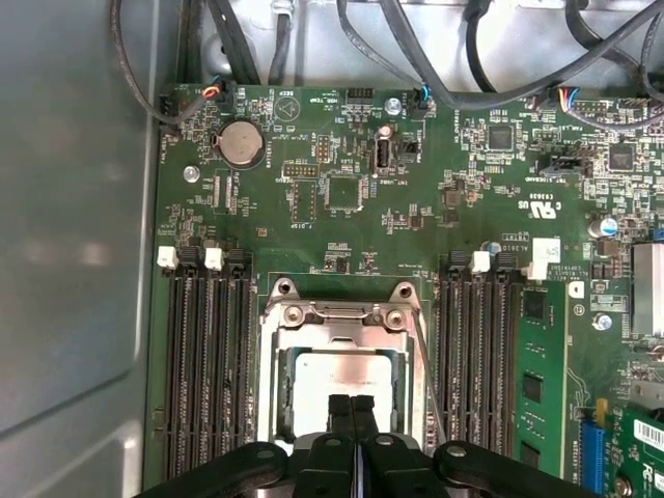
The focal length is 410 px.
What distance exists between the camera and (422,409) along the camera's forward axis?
18.8cm

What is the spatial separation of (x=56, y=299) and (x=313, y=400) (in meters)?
0.11

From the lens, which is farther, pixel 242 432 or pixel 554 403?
pixel 242 432

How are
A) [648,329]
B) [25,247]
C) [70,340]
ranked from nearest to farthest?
[25,247] → [70,340] → [648,329]

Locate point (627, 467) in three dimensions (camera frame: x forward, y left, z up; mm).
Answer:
(164, -120, -86)

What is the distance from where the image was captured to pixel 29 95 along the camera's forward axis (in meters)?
0.12

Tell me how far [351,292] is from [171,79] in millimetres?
137

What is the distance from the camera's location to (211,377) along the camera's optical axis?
0.19 meters

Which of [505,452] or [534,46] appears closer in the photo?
[505,452]

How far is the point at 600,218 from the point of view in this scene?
19.3cm

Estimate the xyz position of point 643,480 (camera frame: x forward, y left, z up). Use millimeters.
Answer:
(156, -120, -87)

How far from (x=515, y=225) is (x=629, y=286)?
0.200ft

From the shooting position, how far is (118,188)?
16.7 centimetres

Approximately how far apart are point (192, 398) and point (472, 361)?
0.424 feet

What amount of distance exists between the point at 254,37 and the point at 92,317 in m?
0.16

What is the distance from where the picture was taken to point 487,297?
188 mm

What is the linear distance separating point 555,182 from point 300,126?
0.12 meters

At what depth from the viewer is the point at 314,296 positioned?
0.19 metres

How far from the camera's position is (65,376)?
135 mm

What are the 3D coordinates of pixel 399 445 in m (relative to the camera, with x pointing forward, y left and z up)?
(0.111, -0.019, -0.052)

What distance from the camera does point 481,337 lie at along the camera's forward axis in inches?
7.39

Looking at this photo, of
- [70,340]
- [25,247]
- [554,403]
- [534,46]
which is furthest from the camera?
[534,46]
